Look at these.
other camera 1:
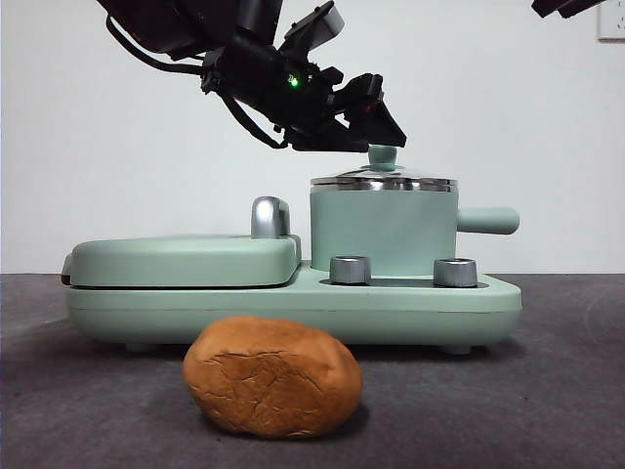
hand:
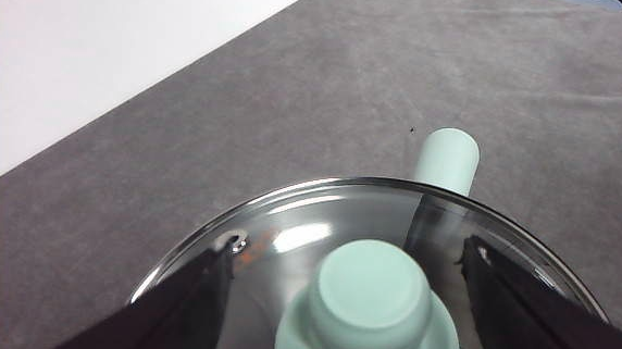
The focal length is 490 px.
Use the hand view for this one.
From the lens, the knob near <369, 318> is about 11.5 centimeters away.
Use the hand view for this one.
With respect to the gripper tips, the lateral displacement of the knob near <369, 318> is 0.4 centimeters to the right.
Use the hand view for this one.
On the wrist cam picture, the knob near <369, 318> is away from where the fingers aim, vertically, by 1.0 centimeters down.
